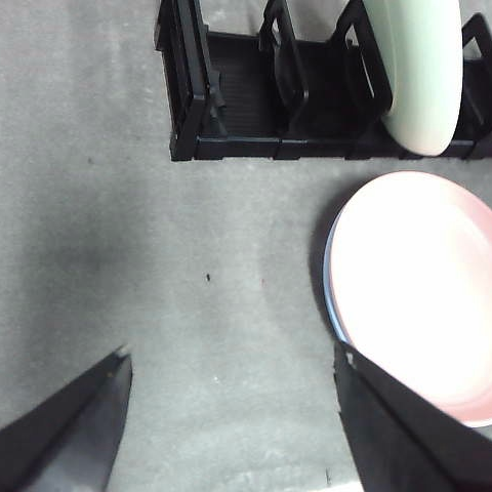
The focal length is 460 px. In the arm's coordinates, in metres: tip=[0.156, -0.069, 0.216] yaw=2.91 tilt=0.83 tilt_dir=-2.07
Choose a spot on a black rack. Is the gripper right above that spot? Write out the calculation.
Black rack: at (237, 103)
Spot straight below the gripper: (149, 421)
Gap right in the picture ≈ 0.052 m
Gap up in the picture ≈ 0.249 m
Picture right, in the arm's axes = (cos(yaw), sin(yaw)) = (cos(2.91), sin(2.91)) = (-0.973, 0.230)
Picture up, in the arm's axes = (-sin(yaw), cos(yaw)) = (-0.230, -0.973)
Move = gap right · picture right + gap up · picture up = 0.052 · (-0.973, 0.230) + 0.249 · (-0.230, -0.973) = (-0.108, -0.230) m
Goal = tip + move = (0.156, -0.069) + (-0.108, -0.230) = (0.048, -0.299) m
Distance to move = √((-0.108)² + (-0.230)²) = 0.254 m
Lined up (within 0.02 m)? 0.254 ≥ 0.02, so no
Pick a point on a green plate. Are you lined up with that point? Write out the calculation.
Green plate: at (421, 72)
Spot straight below the gripper: (149, 421)
Gap right in the picture ≈ 0.143 m
Gap up in the picture ≈ 0.202 m
Picture right, in the arm's axes = (cos(yaw), sin(yaw)) = (cos(2.91), sin(2.91)) = (-0.973, 0.230)
Picture up, in the arm's axes = (-sin(yaw), cos(yaw)) = (-0.230, -0.973)
Move = gap right · picture right + gap up · picture up = 0.143 · (-0.973, 0.230) + 0.202 · (-0.230, -0.973) = (-0.186, -0.164) m
Goal = tip + move = (0.156, -0.069) + (-0.186, -0.164) = (-0.030, -0.233) m
Distance to move = √((-0.186)² + (-0.164)²) = 0.248 m
Lined up (within 0.02 m)? 0.248 ≥ 0.02, so no
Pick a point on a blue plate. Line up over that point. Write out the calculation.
Blue plate: at (328, 293)
Spot straight below the gripper: (149, 421)
Gap right in the picture ≈ 0.122 m
Gap up in the picture ≈ 0.088 m
Picture right, in the arm's axes = (cos(yaw), sin(yaw)) = (cos(2.91), sin(2.91)) = (-0.973, 0.230)
Picture up, in the arm's axes = (-sin(yaw), cos(yaw)) = (-0.230, -0.973)
Move = gap right · picture right + gap up · picture up = 0.122 · (-0.973, 0.230) + 0.088 · (-0.230, -0.973) = (-0.139, -0.058) m
Goal = tip + move = (0.156, -0.069) + (-0.139, -0.058) = (0.017, -0.127) m
Distance to move = √((-0.139)² + (-0.058)²) = 0.151 m
Already lined up (within 0.02 m)? 0.151 ≥ 0.02, so no
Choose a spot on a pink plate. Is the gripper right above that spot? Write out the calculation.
Pink plate: at (436, 293)
Spot straight below the gripper: (149, 421)
Gap right in the picture ≈ 0.229 m
Gap up in the picture ≈ 0.103 m
Picture right, in the arm's axes = (cos(yaw), sin(yaw)) = (cos(2.91), sin(2.91)) = (-0.973, 0.230)
Picture up, in the arm's axes = (-sin(yaw), cos(yaw)) = (-0.230, -0.973)
Move = gap right · picture right + gap up · picture up = 0.229 · (-0.973, 0.230) + 0.103 · (-0.230, -0.973) = (-0.247, -0.048) m
Goal = tip + move = (0.156, -0.069) + (-0.247, -0.048) = (-0.091, -0.117) m
Distance to move = √((-0.247)² + (-0.048)²) = 0.252 m
Lined up (within 0.02 m)? 0.252 ≥ 0.02, so no
